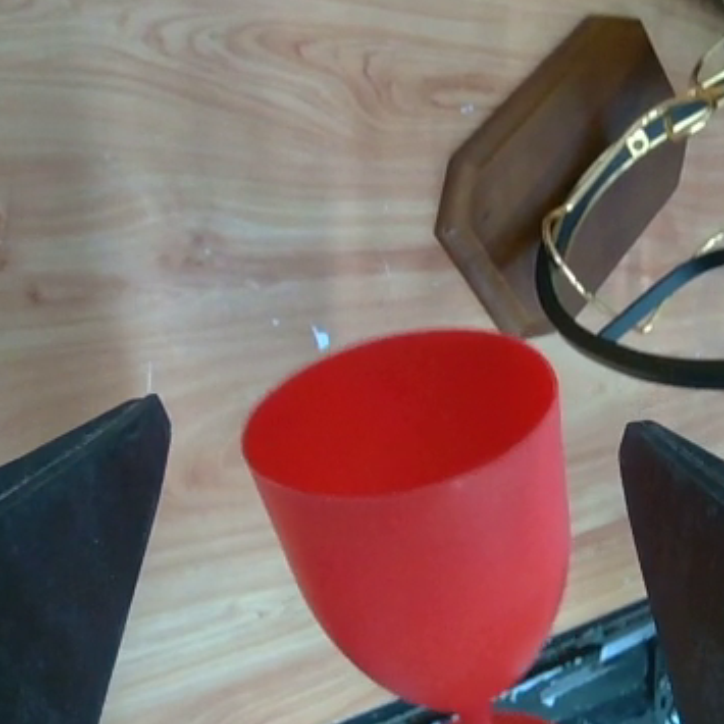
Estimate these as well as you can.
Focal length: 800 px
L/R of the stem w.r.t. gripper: right
